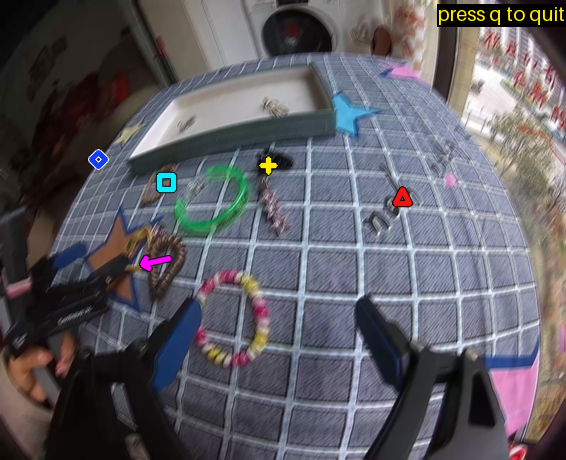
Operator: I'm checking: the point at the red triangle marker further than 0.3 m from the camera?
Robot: no
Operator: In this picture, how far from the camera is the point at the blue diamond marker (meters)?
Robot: The camera is 1.053 m from the point at the blue diamond marker.
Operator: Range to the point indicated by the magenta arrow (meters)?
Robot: About 0.188 m from the camera.
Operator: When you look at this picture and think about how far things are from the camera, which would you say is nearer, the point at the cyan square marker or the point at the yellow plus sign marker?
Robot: The point at the yellow plus sign marker, I think.
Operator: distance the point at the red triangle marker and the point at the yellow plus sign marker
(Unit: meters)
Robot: Around 0.130 m.
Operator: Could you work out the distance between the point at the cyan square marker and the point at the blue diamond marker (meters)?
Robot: About 1.459 m.
